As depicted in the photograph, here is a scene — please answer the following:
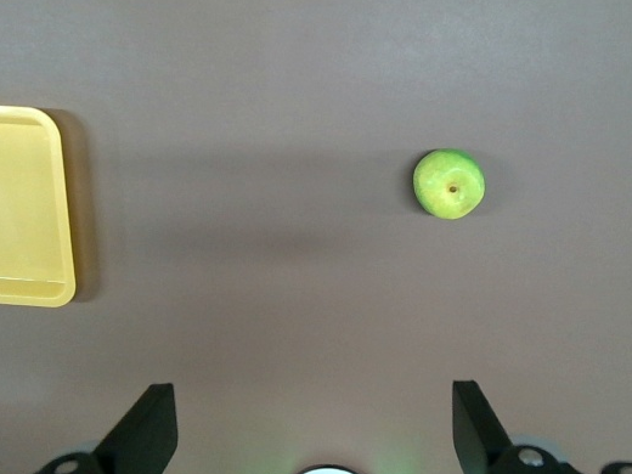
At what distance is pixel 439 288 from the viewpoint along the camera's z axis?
62.1 centimetres

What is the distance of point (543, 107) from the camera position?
538 mm

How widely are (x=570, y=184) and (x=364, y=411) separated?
1.388 feet

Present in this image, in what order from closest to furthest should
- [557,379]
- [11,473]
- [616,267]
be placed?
[616,267]
[557,379]
[11,473]

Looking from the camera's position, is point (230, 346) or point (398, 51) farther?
point (230, 346)

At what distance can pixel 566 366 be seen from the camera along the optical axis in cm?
63.4

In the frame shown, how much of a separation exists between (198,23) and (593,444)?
2.576 feet

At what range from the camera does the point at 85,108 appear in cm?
60.1

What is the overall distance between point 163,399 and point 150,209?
52.5 cm

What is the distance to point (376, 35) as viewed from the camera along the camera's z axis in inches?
21.11

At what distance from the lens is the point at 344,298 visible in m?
0.64

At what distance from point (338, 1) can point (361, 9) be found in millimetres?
28

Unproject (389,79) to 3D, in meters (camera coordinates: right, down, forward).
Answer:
(0.088, -0.188, 0.549)

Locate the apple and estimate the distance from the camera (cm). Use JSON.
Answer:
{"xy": [449, 184], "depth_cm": 51.6}

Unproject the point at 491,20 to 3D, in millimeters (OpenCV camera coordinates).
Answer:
(201, -249, 516)

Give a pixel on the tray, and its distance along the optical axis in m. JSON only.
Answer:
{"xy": [9, 204], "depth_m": 0.649}

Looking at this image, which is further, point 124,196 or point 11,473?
point 11,473

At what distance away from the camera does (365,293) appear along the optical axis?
2.082 feet

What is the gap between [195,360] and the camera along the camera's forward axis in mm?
695
